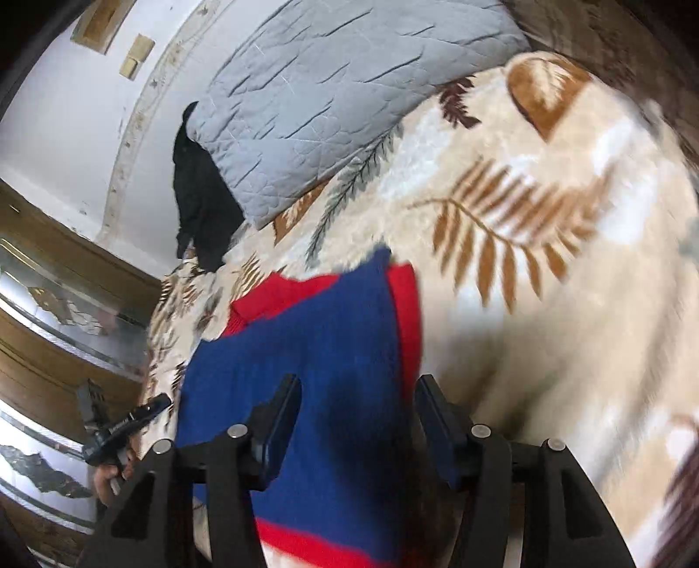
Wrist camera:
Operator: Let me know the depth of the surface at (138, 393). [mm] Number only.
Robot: 974
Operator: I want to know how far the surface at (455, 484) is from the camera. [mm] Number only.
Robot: 63
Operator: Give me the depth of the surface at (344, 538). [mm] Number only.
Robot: 121
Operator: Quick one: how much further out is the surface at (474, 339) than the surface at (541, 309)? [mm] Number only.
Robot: 26
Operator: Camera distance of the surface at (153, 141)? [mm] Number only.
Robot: 631
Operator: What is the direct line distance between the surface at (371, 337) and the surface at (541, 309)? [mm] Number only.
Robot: 112
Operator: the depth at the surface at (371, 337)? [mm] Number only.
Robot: 183
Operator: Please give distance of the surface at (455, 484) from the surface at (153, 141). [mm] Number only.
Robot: 1163
